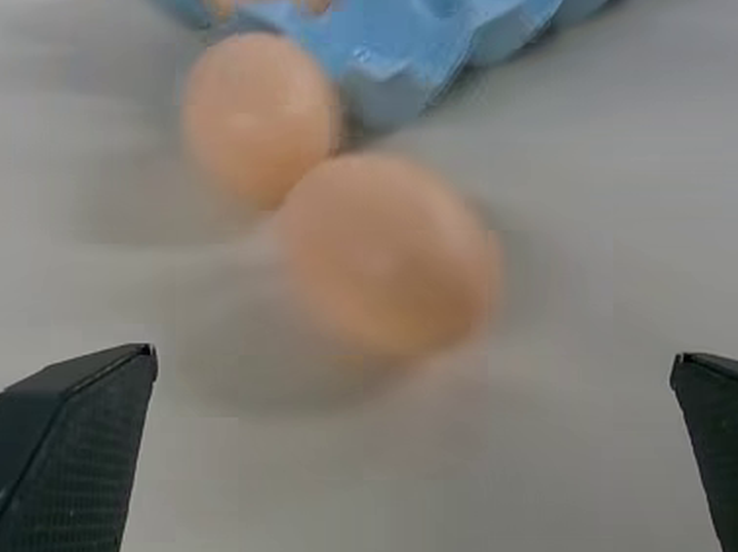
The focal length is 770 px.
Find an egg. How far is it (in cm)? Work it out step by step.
Location: (391, 260)
Opposite edges: (306, 177), (465, 336)
Size in pixels = √((465 - 306)² + (336 - 177)²) = 225 px
Actual size ≈ 4.6 cm
Distance from the camera = focal length · actual size / size in pixels = 770 · 4.6 / 225 = 15.7 cm
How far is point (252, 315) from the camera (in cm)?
18.2
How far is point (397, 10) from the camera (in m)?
0.227
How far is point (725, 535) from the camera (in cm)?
9.0
